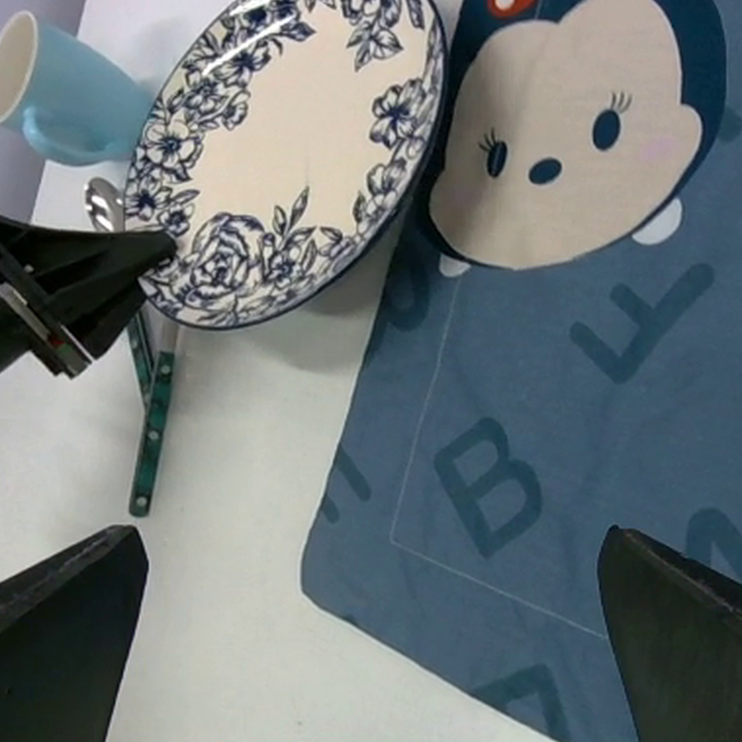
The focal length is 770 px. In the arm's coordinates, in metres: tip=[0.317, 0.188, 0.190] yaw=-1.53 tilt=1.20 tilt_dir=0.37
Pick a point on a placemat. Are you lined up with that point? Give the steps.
Placemat: pixel (690, 312)
Going straight down, the gripper lands at: (695, 569)
Gap right in the image ≈ 0.008 m
Gap up in the image ≈ 0.099 m
Image right, in the arm's axes = (cos(yaw), sin(yaw)) = (cos(-1.53), sin(-1.53)) = (0.041, -0.999)
Image up, in the arm's axes = (-sin(yaw), cos(yaw)) = (0.999, 0.041)
Move = gap right × image right + gap up × image up = 0.008 × (0.041, -0.999) + 0.099 × (0.999, 0.041) = (0.099, -0.004) m
Goal = tip + move = (0.317, 0.188) + (0.099, -0.004) = (0.416, 0.184) m
Distance to move = √(0.099² + (-0.004)²) = 0.099 m
Lined up (within 0.02 m)? 0.099 ≥ 0.02, so no
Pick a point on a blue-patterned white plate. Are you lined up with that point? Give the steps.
Blue-patterned white plate: pixel (292, 122)
Going straight down, the gripper lands at: (695, 569)
Gap right in the image ≈ -0.181 m
Gap up in the image ≈ 0.250 m
Image right, in the arm's axes = (cos(yaw), sin(yaw)) = (cos(-1.53), sin(-1.53)) = (0.041, -0.999)
Image up, in the arm's axes = (-sin(yaw), cos(yaw)) = (0.999, 0.041)
Move = gap right × image right + gap up × image up = -0.181 × (0.041, -0.999) + 0.250 × (0.999, 0.041) = (0.242, 0.191) m
Goal = tip + move = (0.317, 0.188) + (0.242, 0.191) = (0.559, 0.379) m
Distance to move = √(0.242² + 0.191²) = 0.308 m
Lined up (within 0.02 m)? 0.308 ≥ 0.02, so no
